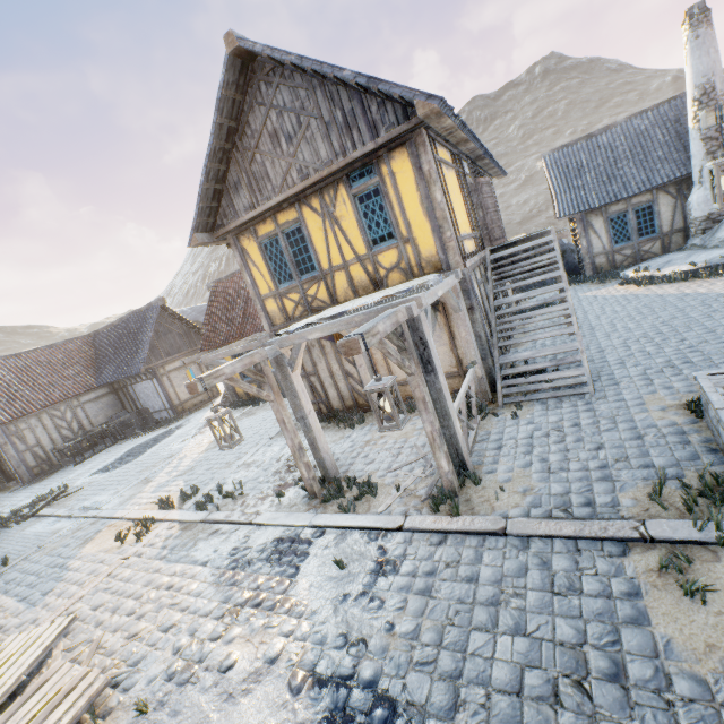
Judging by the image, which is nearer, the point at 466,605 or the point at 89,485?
the point at 466,605

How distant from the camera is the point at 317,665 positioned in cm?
375

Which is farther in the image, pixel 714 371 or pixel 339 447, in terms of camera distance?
pixel 339 447

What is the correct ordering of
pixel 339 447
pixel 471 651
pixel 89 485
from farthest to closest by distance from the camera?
pixel 89 485
pixel 339 447
pixel 471 651

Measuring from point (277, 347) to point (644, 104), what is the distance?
10179 centimetres

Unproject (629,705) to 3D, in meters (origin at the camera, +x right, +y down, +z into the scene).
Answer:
(1.96, 2.51, 2.65)

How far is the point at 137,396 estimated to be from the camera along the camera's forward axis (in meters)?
19.9

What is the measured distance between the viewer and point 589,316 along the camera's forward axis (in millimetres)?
11578

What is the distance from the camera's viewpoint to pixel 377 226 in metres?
8.30

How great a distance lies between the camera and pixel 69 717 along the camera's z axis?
12.6ft

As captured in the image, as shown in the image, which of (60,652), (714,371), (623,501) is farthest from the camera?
(60,652)

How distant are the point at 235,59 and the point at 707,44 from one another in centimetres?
1519

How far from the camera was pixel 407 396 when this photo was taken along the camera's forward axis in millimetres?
9516

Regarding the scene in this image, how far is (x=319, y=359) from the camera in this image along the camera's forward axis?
10336 millimetres

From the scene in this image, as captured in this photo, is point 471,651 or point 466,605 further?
point 466,605

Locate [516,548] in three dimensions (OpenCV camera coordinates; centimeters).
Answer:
(182, 219, 427)

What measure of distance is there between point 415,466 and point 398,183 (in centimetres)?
587

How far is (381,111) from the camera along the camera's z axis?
720 cm

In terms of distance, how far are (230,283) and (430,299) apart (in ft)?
44.7

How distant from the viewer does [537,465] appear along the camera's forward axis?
5543 mm

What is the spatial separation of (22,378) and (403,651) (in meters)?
22.9

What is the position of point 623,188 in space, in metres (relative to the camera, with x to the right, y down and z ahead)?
(10.62, -7.04, 14.68)

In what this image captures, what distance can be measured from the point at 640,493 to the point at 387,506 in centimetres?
338
